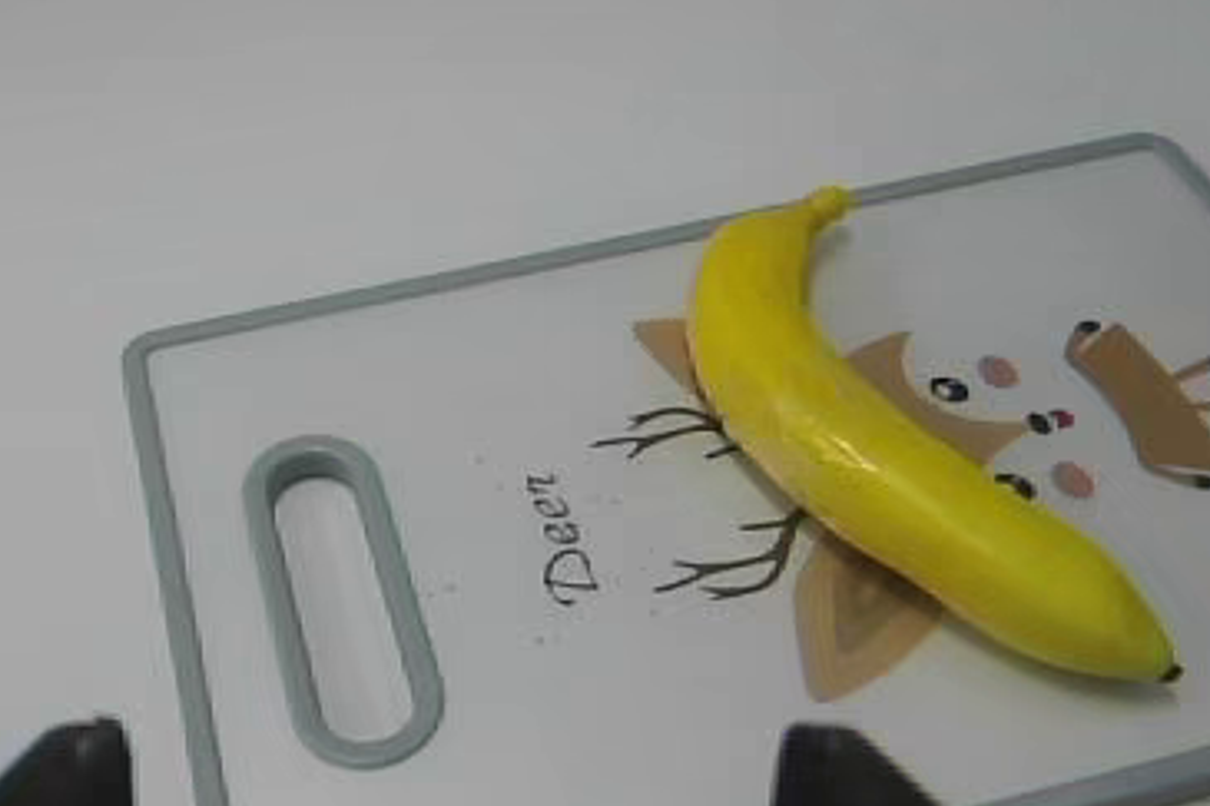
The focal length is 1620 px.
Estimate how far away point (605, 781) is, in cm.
41.3
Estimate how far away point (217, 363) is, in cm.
51.5
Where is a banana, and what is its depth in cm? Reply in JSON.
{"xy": [886, 482], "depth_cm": 43.2}
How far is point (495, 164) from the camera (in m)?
0.58
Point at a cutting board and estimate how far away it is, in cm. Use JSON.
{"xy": [502, 628], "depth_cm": 44.5}
